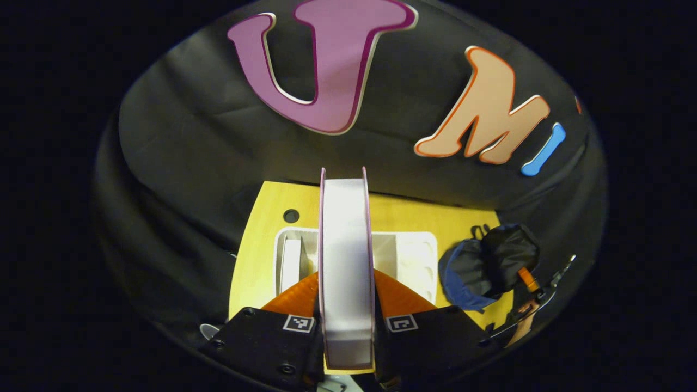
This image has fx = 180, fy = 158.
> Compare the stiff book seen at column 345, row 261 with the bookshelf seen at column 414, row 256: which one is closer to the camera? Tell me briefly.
the stiff book
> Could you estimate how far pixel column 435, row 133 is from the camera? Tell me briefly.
Its depth is about 28.3 cm.
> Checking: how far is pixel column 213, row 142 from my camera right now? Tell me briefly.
Somewhere near 32.1 cm.
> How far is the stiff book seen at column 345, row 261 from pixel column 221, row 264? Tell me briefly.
Close to 78.6 cm.
